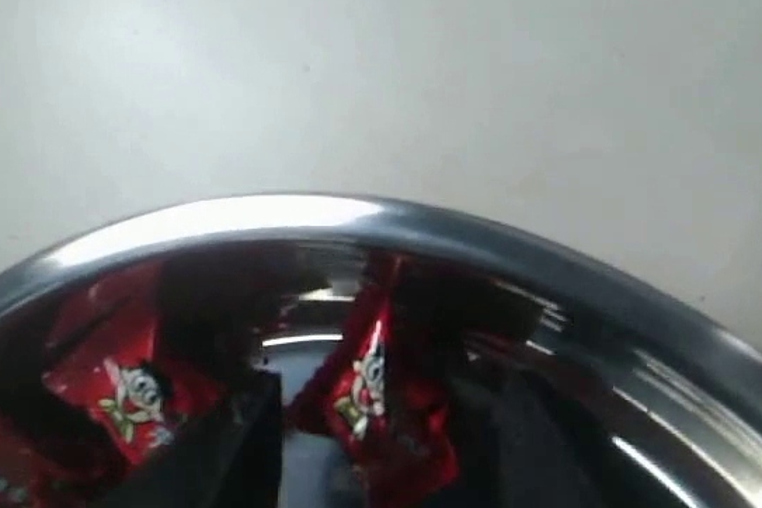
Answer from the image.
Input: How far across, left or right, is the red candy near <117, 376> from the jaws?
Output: left: 0.057 m
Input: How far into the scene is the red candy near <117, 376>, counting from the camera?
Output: roughly 0.142 m
